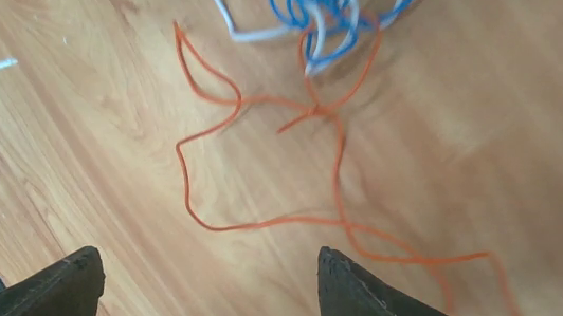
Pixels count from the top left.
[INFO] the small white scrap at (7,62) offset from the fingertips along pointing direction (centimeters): 16.5
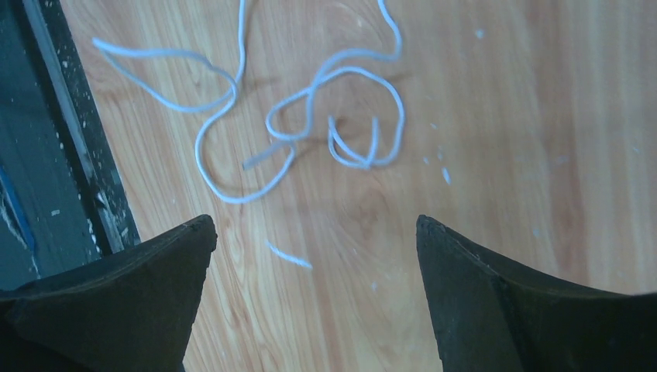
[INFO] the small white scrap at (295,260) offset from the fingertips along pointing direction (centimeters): 1.6
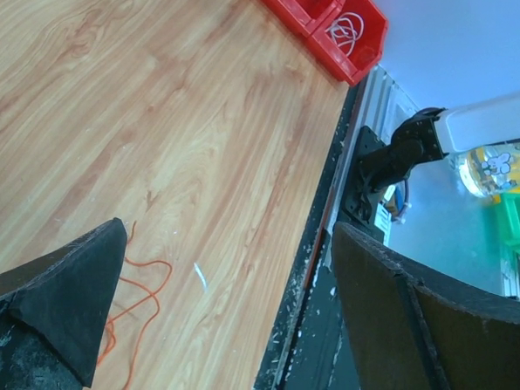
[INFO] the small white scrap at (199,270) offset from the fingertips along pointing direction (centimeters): 10.5
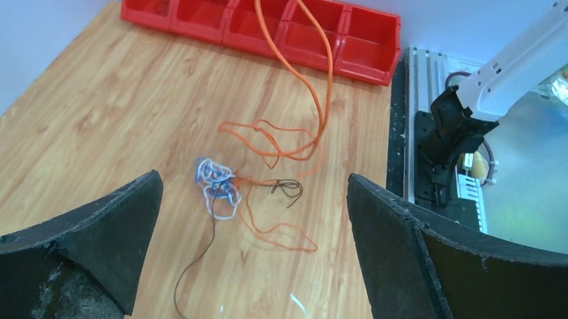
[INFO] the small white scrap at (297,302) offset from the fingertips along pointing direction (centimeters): 2.9
